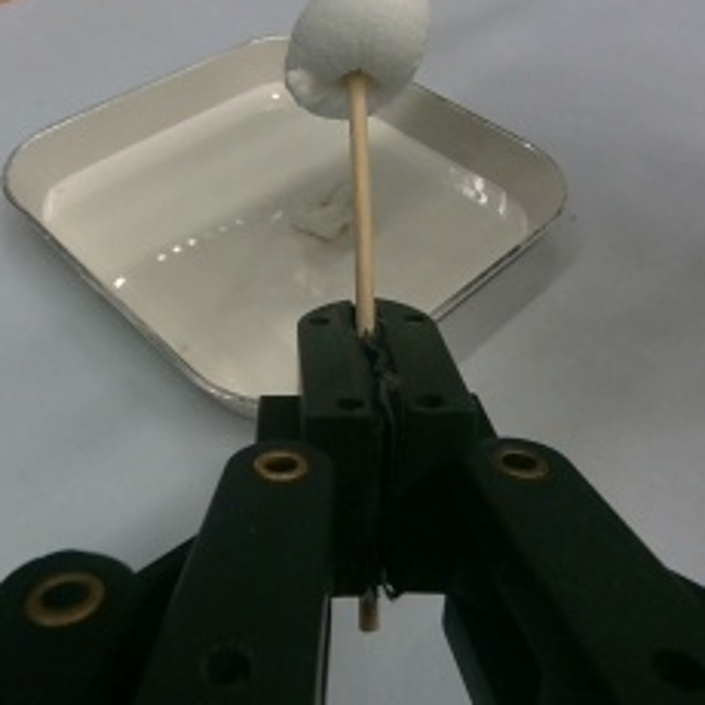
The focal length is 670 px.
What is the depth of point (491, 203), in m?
0.240
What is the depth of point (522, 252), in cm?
21.6
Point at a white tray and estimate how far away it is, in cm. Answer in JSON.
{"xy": [170, 179], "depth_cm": 24.5}
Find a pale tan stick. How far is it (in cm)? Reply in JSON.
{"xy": [357, 81], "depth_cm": 12.9}
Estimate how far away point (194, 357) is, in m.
0.194
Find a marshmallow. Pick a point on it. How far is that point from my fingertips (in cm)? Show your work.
Where the fingertips would meet: pixel (357, 375), depth ≈ 11.2 cm
Marshmallow: pixel (363, 22), depth ≈ 12.0 cm
Ahead = object depth - fingertip depth = 12.0 - 11.2 = 0.8 cm
Right of the fingertips ≈ 0.2 cm
Down from the fingertips ≈ -6.4 cm
Straight-line distance = √(ahead² + right² + down²) = √(0.8² + 0.2² + (-6.4)²) = 6.5 cm
